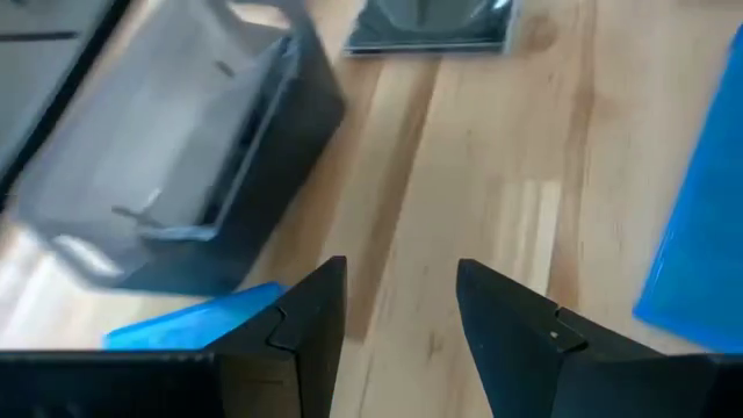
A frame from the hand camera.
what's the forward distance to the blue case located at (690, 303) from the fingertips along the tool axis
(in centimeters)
roughly 4.3 cm

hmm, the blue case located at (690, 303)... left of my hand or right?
right

